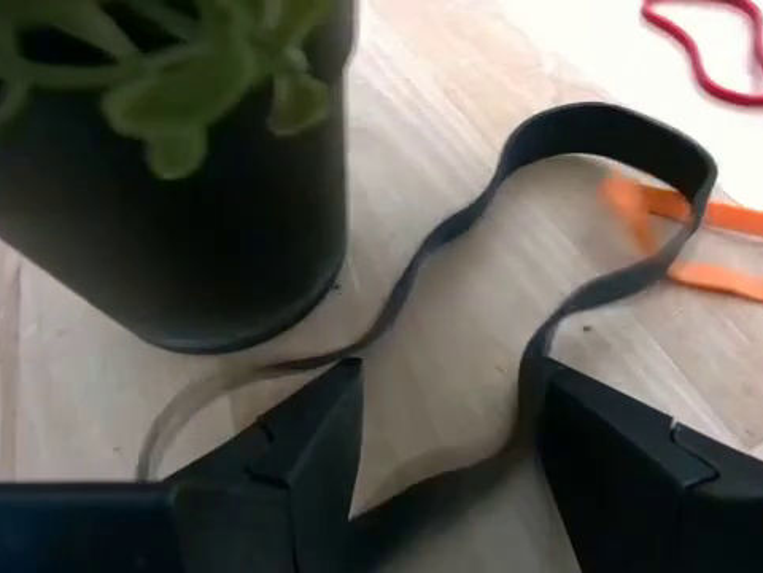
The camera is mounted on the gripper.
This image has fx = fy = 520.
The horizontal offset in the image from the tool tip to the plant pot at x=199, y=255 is 44 mm to the left.
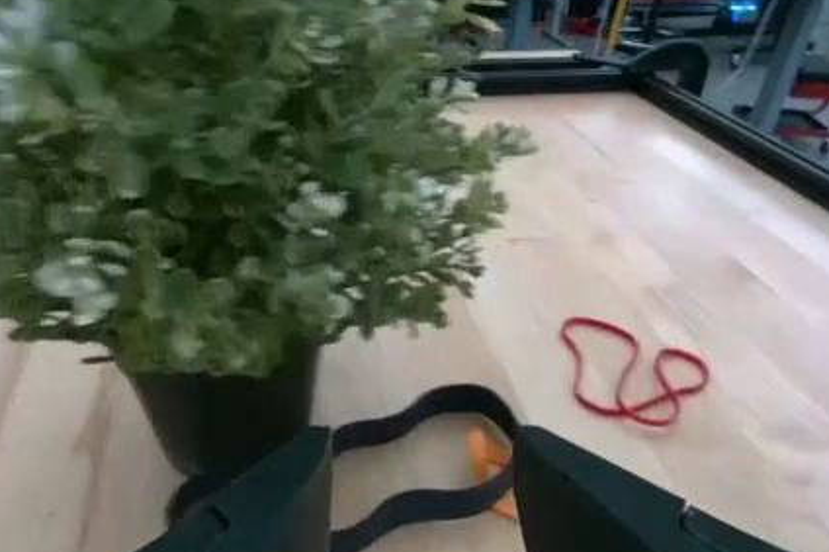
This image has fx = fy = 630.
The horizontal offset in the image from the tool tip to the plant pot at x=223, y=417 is 60 mm to the left.
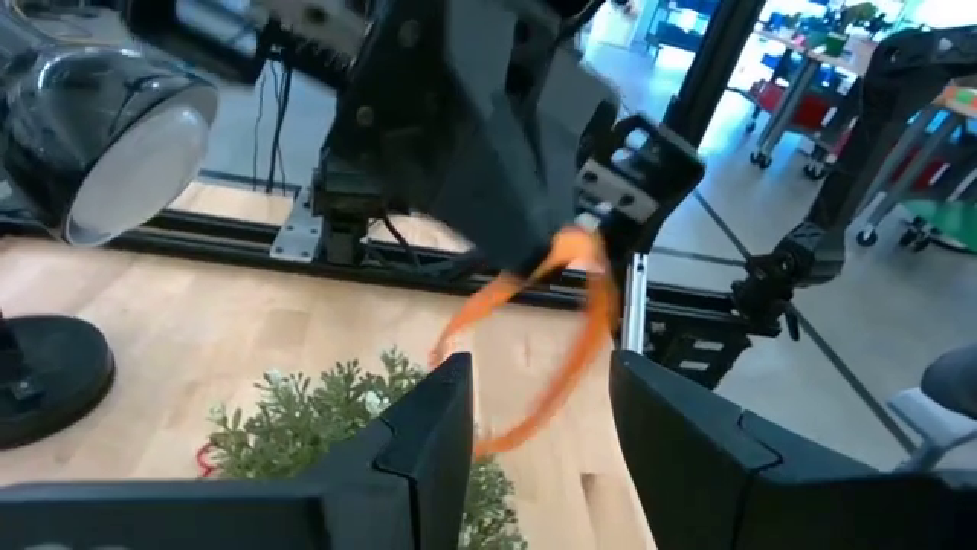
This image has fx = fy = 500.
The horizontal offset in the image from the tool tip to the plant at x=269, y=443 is 112 mm to the left.
